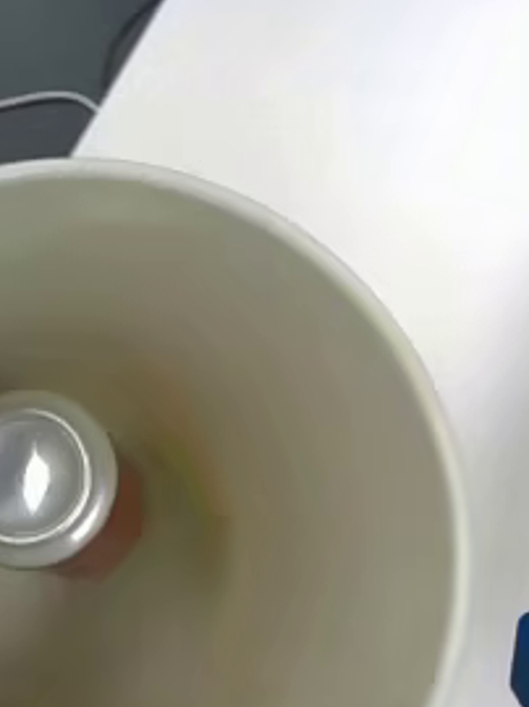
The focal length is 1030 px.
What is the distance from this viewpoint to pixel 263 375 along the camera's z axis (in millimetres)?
361

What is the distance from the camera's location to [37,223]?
31.3cm

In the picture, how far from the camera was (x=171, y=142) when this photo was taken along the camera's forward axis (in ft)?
1.894

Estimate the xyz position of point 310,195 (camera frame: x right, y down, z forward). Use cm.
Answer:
(2.5, -9.0, 58.9)

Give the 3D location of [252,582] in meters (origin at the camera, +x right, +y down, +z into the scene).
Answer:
(-0.005, 0.088, 0.399)

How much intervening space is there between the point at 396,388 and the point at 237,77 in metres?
0.344

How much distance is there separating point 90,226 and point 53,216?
0.044 feet

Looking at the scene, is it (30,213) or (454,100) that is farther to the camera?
(454,100)

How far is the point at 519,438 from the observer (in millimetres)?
576

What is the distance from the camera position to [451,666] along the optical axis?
284 millimetres

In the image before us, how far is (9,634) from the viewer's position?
40.9 cm

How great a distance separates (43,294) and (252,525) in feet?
0.407

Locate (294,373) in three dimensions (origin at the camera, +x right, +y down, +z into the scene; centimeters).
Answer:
(0.9, 0.6, 34.7)

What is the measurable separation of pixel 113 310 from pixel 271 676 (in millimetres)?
140

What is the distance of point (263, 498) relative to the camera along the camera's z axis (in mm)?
393

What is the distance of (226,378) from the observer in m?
0.377

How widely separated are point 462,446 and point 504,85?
0.756 feet

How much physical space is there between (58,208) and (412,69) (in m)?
0.379

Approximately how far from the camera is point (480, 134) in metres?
0.630
